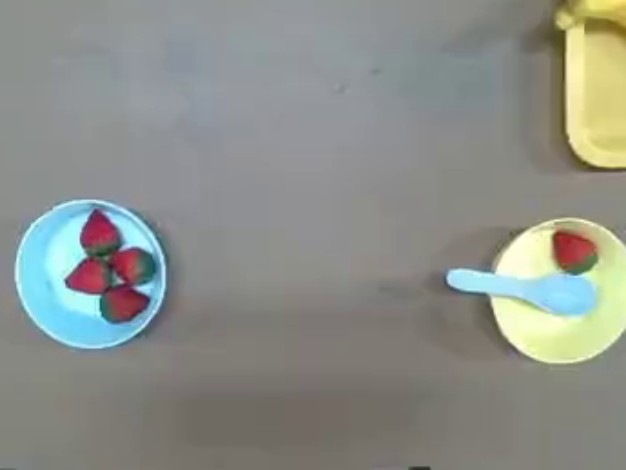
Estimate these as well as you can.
Prompt: Depth estimate for the blue bowl near <46, 269>, please. (Unit: centimeters) Round it. Tell me briefly.
Response: Its depth is about 57 cm.

Prompt: Give the depth of the surface at <356, 109> relative to the camera. (Unit: centimeters) Round it. Tell me briefly.
Response: 60 cm or so.

Prompt: How much distance separates the camera from the surface at <238, 273> (centimeters)? Round it. Tell me briefly.
Response: 60 cm, roughly.

Prompt: What's the camera depth reading for the single red strawberry near <574, 249> (centimeters)? Round it. Tell me briefly.
Response: About 60 cm.

Prompt: What's the camera's distance to the spoon near <554, 296> (centimeters)? Round it. Tell me briefly.
Response: I'd estimate 60 cm.

Prompt: Checking: how far is the surface at <117, 436> from my camera right now (centimeters)? Round it. Tell me briefly.
Response: Looks like 61 cm.

Prompt: What is the distance between the camera and the surface at <15, 40> (centimeters)? Round it. Tell me briefly.
Response: The depth is 57 cm.

